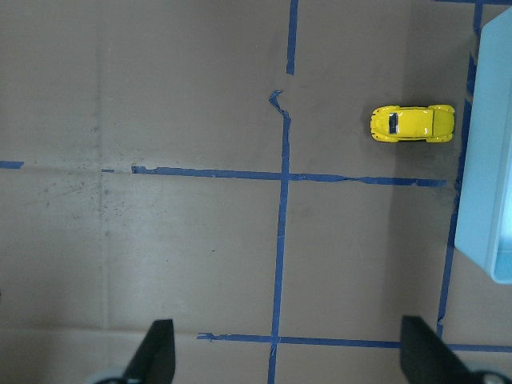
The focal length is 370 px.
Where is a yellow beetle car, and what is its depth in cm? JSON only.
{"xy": [395, 123], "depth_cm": 46.5}
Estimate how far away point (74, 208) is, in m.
0.516
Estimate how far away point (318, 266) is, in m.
0.525
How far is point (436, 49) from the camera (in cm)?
48.1
